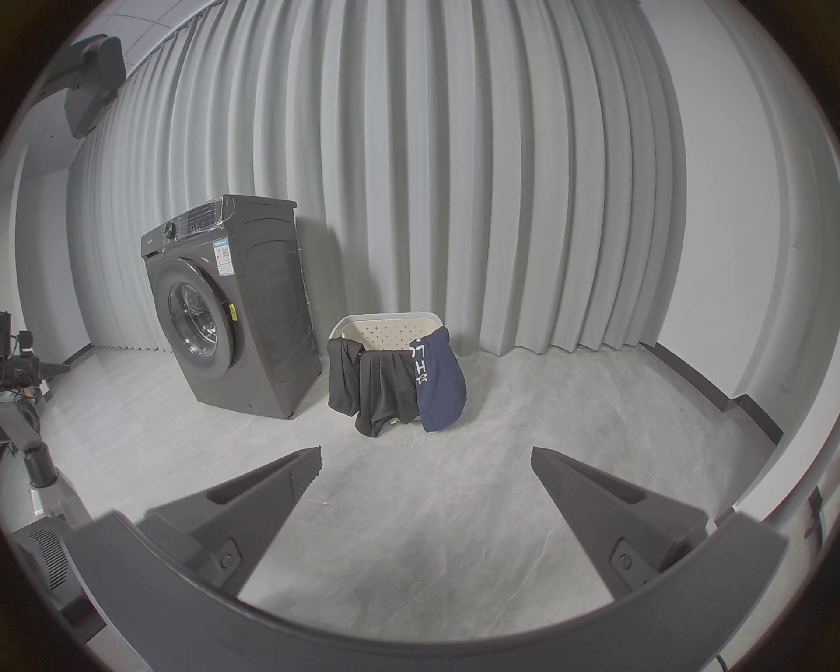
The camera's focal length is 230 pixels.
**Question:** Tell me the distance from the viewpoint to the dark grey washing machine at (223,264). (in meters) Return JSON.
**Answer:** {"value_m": 0.536}

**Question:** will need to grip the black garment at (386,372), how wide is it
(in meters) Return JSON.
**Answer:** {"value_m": 0.177}

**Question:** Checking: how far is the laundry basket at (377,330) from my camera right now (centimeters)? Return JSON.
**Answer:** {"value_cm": 92.7}

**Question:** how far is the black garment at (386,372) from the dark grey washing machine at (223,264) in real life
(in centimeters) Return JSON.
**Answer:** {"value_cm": 60.9}

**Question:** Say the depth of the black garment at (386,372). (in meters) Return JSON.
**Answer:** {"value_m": 0.696}

